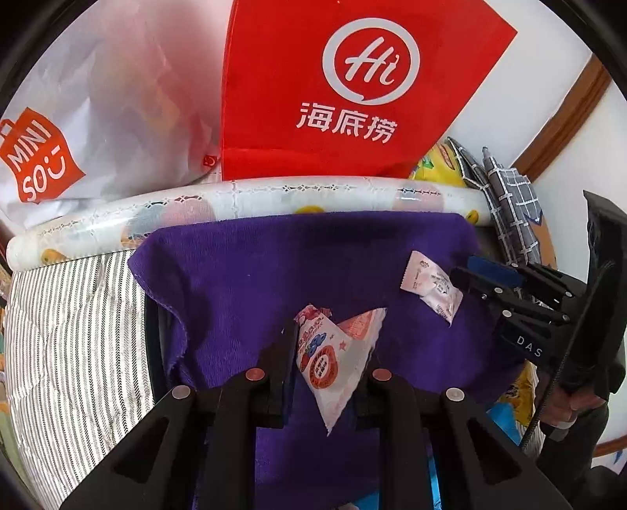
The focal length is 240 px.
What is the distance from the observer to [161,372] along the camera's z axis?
11.2 centimetres

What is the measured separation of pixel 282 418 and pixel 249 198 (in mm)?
154

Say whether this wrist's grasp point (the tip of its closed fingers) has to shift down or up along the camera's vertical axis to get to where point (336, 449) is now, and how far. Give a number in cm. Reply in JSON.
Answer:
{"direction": "down", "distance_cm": 9.5}

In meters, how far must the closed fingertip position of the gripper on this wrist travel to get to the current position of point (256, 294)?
0.069

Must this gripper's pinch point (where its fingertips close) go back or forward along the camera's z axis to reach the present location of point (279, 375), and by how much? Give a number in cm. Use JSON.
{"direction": "back", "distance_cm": 5.4}

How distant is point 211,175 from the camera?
23.2 centimetres

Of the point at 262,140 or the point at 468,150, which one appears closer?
the point at 262,140

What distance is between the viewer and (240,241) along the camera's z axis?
0.583 ft

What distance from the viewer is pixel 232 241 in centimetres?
17.4

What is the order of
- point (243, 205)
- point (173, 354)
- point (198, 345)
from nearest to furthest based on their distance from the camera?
1. point (173, 354)
2. point (198, 345)
3. point (243, 205)

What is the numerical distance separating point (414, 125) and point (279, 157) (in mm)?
140

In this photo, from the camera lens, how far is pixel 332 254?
214mm

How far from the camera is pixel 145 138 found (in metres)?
0.130

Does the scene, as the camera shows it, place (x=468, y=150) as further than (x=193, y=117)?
Yes

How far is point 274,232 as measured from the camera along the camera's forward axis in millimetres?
187

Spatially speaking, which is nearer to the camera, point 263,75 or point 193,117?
point 263,75

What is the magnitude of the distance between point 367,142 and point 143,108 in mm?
205

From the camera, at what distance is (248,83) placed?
137 mm

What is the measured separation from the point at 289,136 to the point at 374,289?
0.158 m

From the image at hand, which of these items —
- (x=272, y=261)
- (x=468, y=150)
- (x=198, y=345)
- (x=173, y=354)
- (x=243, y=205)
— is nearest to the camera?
(x=173, y=354)

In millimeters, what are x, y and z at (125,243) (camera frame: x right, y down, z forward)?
(-153, -19, 146)

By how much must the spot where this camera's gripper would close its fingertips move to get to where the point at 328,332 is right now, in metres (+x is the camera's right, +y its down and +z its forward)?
(0.005, -0.008, -0.032)

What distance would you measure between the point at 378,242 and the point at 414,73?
0.168m

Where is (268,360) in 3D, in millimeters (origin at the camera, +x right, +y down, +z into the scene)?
(-19, 35, 85)

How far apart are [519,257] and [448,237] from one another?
0.147 meters

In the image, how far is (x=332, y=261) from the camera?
21.1 cm

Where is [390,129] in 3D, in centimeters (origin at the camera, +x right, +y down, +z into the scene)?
(7.0, -13.5, 20.0)
